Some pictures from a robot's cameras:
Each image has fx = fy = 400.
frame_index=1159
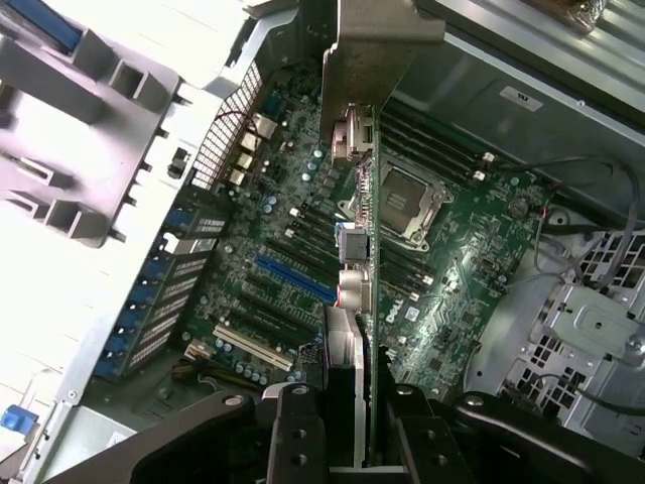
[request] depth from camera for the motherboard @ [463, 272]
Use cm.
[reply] 40.6 centimetres
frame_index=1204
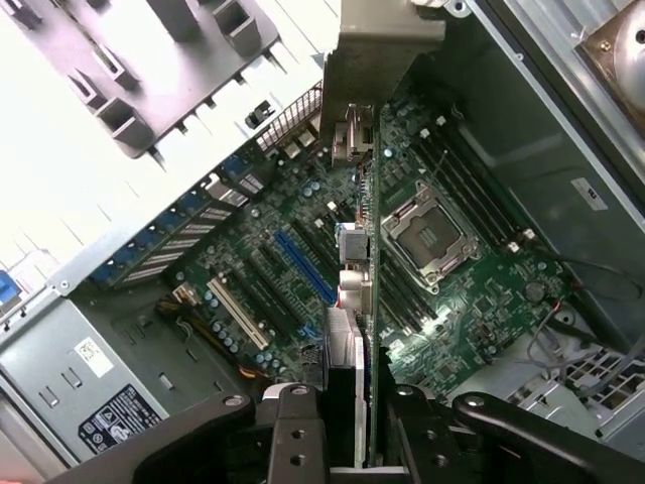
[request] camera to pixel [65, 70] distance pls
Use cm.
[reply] 40.8 centimetres
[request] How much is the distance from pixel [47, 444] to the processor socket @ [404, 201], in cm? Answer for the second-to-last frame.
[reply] 34.9 centimetres
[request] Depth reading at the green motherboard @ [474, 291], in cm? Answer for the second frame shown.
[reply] 40.7 centimetres
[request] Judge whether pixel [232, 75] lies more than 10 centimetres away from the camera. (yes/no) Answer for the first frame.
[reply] Yes
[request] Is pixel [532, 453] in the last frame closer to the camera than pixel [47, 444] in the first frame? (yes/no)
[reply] Yes
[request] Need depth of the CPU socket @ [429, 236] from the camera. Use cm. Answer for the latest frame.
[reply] 40.4 centimetres
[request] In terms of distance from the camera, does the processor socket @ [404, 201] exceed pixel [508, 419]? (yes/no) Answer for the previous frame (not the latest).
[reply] Yes
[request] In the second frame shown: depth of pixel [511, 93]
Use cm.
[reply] 28.2 centimetres
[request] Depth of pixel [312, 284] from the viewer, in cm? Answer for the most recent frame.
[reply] 40.5 centimetres
